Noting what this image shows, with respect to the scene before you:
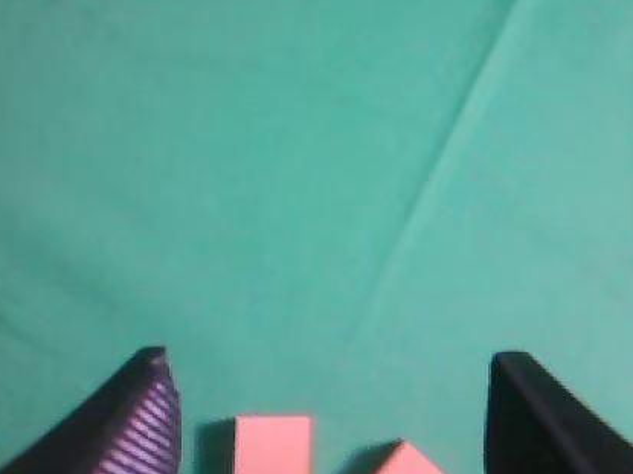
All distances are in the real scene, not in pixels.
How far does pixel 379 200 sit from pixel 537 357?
0.105 m

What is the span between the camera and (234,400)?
34.7 centimetres

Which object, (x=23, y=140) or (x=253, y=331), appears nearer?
(x=253, y=331)

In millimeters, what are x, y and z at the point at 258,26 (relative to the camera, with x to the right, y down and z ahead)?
(-32, -115, 403)

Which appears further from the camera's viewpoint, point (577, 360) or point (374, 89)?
point (374, 89)

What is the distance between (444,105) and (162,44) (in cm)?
15.7

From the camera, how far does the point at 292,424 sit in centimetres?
31.5

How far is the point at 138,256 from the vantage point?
14.43 inches

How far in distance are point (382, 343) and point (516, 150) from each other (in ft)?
0.400

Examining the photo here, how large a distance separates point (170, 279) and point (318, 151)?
3.88 inches

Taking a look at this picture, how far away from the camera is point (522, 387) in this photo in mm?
102

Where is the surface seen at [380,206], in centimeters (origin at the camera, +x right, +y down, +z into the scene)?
(3.2, -1.5, 37.3)

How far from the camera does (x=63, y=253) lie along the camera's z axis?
0.371 meters

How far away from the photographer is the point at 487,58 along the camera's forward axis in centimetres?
38.8

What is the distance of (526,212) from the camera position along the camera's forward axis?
371 millimetres

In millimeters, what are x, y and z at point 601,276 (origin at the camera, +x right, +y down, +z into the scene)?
(137, 19, 361)

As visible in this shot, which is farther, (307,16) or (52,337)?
(307,16)

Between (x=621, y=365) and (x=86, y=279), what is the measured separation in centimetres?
25.3

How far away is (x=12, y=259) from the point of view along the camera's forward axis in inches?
14.66

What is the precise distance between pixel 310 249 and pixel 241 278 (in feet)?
0.116

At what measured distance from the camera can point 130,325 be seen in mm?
357
